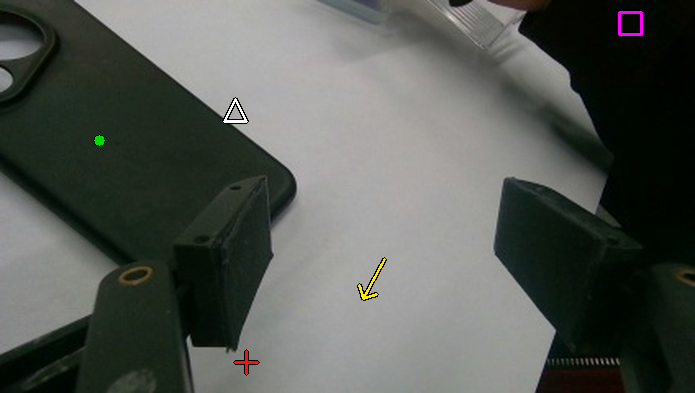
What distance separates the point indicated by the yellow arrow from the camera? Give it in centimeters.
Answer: 16.5
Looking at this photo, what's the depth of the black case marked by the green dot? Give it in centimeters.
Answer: 14.1
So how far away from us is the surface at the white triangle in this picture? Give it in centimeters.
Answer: 19.1
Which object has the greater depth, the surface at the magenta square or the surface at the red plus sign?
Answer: surface at the magenta square
